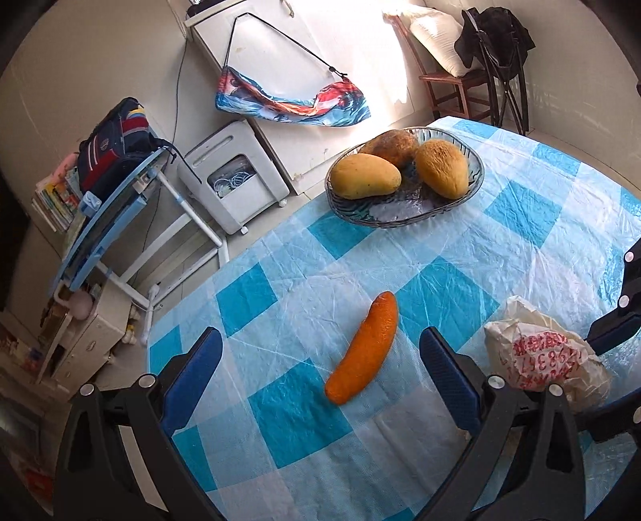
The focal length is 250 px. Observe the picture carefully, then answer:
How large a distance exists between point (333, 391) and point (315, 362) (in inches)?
1.24

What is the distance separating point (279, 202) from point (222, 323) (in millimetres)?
1011

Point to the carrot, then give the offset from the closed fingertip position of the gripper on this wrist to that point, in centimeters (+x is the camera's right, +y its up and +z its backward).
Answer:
(362,348), offset (2.3, -1.2, 0.6)

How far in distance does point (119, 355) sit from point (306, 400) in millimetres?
1582

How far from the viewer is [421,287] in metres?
0.150

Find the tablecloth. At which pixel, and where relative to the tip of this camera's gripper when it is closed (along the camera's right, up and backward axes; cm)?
[460, 249], offset (9.9, 4.3, -2.2)

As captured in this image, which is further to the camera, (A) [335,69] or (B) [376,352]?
(A) [335,69]

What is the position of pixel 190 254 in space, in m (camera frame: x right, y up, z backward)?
(-0.751, 0.036, -1.302)

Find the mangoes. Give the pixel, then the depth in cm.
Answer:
[367,176], 20.3 cm

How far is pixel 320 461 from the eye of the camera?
0.340 feet

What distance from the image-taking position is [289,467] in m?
0.106

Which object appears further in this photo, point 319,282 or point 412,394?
point 319,282

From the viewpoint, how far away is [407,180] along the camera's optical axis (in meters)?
0.212

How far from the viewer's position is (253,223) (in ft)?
3.896

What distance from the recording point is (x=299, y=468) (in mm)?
104

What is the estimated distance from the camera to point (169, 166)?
90.6cm

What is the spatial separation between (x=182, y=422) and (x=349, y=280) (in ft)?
0.462

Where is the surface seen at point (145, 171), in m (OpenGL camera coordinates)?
(-0.614, 0.313, -0.672)

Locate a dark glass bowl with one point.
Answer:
[400, 212]

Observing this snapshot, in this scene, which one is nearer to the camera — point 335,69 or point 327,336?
point 327,336

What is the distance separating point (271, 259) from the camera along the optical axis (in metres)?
0.227
